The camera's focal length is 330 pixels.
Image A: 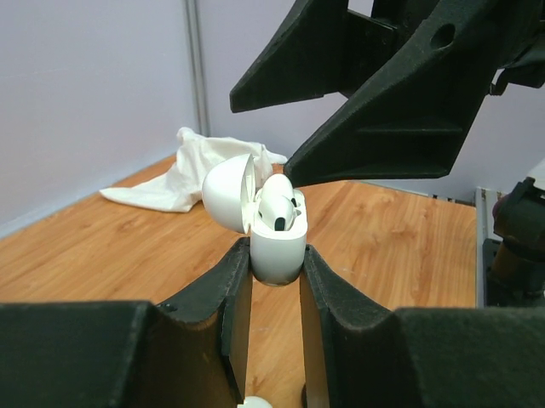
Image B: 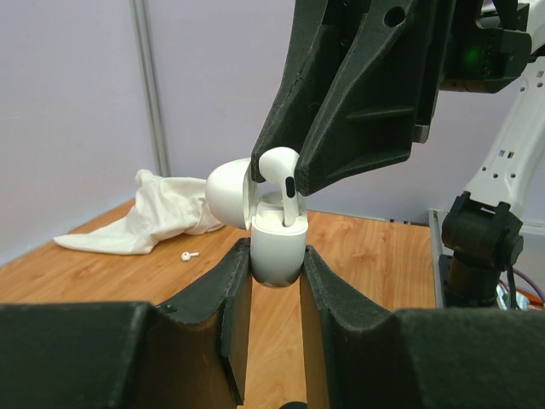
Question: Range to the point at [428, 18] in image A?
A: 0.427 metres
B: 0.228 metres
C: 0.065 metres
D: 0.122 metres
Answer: D

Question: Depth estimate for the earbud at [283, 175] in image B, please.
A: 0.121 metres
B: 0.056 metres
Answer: A

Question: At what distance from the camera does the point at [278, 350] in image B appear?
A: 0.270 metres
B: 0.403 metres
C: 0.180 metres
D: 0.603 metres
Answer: B

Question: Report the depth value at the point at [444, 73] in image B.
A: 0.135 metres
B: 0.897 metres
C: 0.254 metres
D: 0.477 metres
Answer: C

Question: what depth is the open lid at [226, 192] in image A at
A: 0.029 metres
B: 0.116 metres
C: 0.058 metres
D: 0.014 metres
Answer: B

